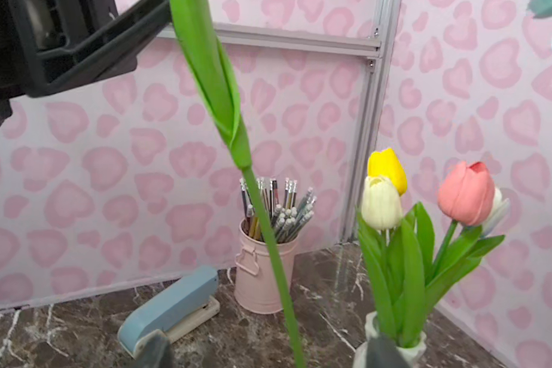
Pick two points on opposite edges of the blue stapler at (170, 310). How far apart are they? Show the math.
Real size ~ 6.7 cm
Opposite edges: (160, 293), (185, 333)
Size in the image = sqrt((185 - 160)**2 + (333 - 293)**2) = 47 px
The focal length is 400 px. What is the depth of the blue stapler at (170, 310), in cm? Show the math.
Depth = focal length * real size / size in the image = 400 * 6.7 / 47 = 57.0 cm
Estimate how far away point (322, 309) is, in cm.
64.7
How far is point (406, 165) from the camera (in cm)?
79.5
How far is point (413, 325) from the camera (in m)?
0.322
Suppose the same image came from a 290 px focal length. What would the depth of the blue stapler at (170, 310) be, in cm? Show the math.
Depth = focal length * real size / size in the image = 290 * 6.7 / 47 = 41.3 cm
